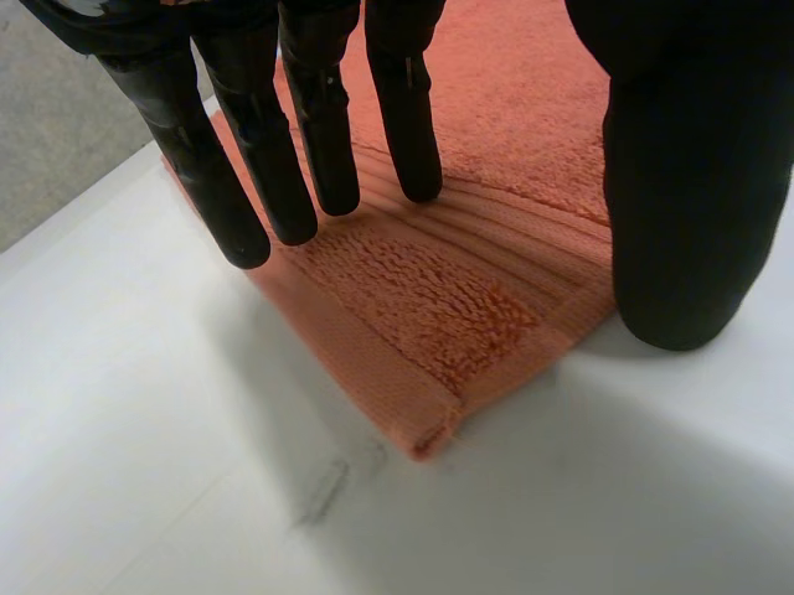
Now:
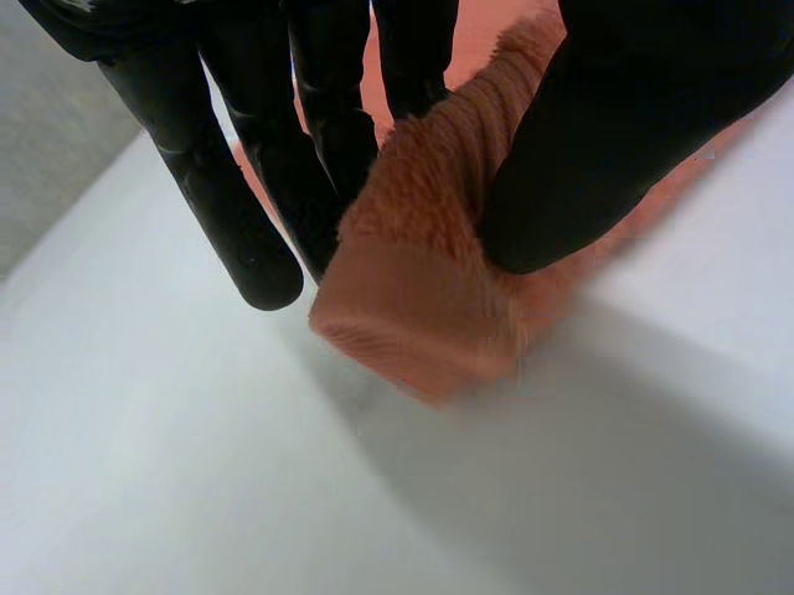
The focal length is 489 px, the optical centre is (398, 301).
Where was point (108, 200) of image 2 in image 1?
[56, 233]
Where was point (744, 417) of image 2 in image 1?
out of view
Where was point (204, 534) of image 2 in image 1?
out of view
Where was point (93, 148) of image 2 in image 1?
[55, 180]
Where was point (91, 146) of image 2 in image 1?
[52, 179]
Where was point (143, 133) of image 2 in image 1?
[114, 171]
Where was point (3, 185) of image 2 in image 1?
out of view
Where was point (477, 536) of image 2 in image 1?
out of view
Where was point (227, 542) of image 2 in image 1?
out of view
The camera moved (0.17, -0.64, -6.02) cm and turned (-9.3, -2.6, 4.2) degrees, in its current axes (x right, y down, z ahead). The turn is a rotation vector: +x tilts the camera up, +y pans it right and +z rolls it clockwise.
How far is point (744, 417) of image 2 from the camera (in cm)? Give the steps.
Same point in image 1: out of view, so can't triangulate
Estimated depth ≈ 11.6 cm
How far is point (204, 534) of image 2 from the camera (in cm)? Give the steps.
Same point in image 1: out of view, so can't triangulate
Estimated depth ≈ 18.1 cm
